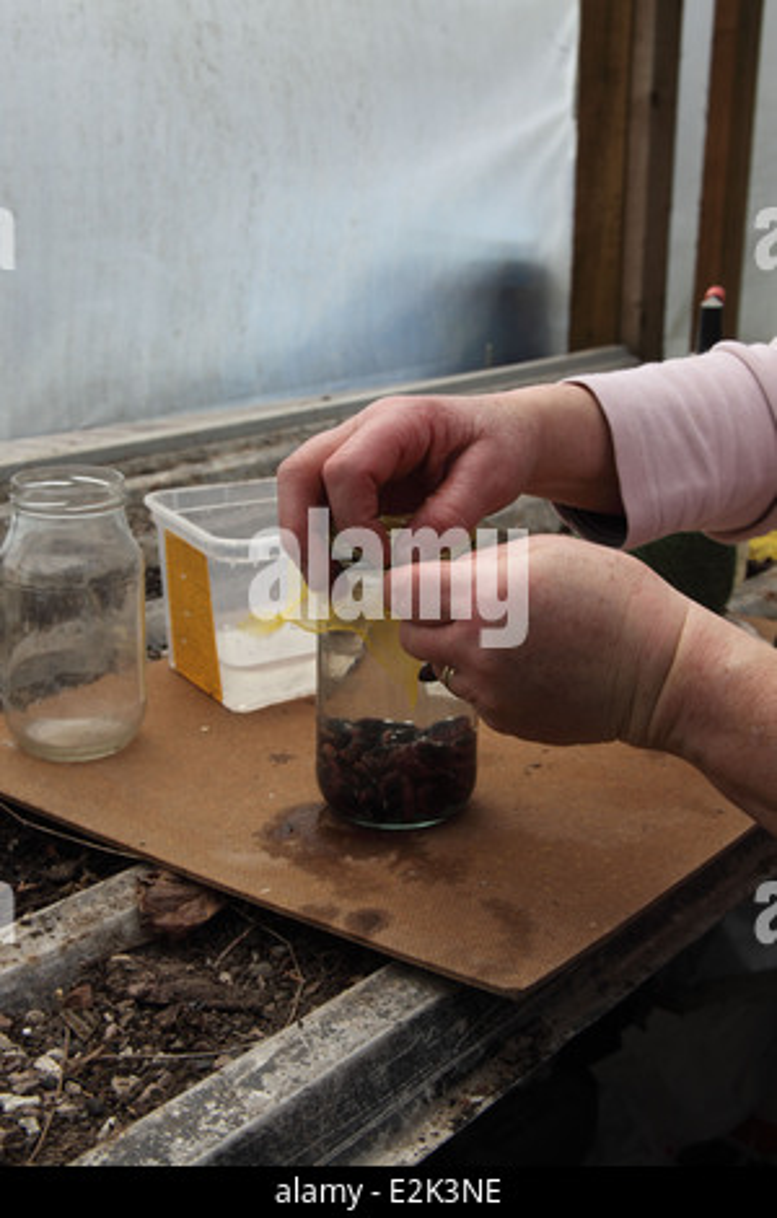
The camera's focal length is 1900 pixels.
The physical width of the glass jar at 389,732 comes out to 7.7 cm.
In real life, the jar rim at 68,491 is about 5.8 cm long.
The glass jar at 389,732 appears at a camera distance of 91.8 cm.
